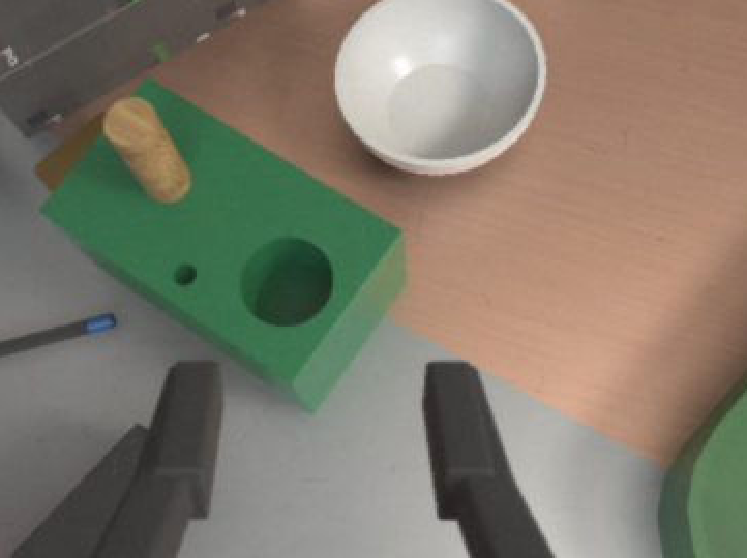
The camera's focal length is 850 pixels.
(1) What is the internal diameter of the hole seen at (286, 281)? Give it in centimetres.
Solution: 4 cm
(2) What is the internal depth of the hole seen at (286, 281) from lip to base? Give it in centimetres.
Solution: 3 cm
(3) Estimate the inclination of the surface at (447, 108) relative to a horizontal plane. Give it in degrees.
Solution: 0 deg
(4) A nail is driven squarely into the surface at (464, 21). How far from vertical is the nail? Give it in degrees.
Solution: 62 deg
